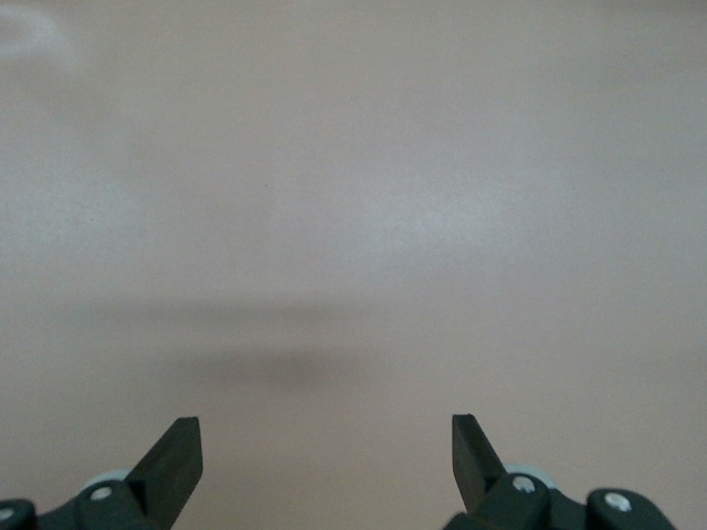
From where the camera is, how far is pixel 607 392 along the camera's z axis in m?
0.57

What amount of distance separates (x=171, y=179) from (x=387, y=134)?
0.968ft

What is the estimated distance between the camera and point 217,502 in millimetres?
583

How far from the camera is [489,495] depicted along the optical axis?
107 millimetres

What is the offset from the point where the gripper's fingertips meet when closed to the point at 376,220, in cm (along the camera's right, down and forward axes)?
(3.7, -12.2, 40.7)

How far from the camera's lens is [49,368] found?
57.5cm

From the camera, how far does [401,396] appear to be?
0.58 m

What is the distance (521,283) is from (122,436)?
0.58 meters

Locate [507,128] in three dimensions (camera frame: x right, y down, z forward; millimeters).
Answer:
(200, -183, 564)

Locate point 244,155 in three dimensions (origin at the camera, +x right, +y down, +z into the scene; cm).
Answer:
(-14.9, -14.9, 57.0)

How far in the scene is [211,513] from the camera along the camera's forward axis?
0.58 m

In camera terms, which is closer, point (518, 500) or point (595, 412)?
point (518, 500)

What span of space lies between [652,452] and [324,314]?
482 millimetres

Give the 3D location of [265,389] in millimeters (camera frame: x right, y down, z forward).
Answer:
(-124, 168, 585)

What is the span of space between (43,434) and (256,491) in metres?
0.30

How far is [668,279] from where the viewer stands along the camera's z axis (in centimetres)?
56.6

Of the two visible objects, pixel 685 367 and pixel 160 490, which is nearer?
pixel 160 490

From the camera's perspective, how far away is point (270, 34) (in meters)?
0.57

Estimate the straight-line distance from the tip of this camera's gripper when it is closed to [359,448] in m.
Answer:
0.46

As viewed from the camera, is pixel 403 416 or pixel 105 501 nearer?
pixel 105 501

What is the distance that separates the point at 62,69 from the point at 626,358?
2.813 feet

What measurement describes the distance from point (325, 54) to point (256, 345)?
401 millimetres

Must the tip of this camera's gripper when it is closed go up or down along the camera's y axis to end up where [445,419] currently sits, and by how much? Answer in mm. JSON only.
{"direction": "down", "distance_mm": 147}

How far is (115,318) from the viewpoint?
577mm

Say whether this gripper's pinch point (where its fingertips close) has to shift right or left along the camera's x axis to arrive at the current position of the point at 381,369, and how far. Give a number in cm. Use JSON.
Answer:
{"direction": "right", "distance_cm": 4.5}
